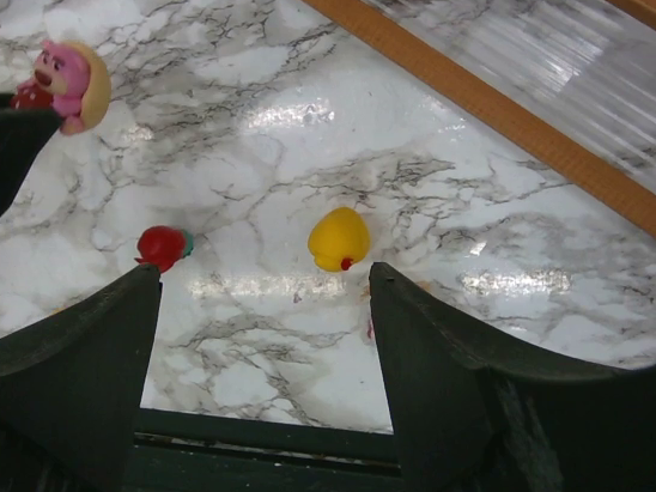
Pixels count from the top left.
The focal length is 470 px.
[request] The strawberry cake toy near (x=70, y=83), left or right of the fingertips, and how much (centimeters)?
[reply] Left by 12.9 centimeters.
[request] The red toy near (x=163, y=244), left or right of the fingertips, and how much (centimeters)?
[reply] Left by 8.1 centimeters.
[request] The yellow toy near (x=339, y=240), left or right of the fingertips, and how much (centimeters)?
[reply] Right by 4.4 centimeters.
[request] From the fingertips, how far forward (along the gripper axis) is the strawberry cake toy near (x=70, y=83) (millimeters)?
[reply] About 177 millimeters.
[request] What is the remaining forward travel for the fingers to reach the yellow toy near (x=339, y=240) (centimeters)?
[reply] About 10.1 centimeters.
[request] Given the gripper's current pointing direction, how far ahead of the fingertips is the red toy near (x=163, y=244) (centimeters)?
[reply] About 12.5 centimeters.
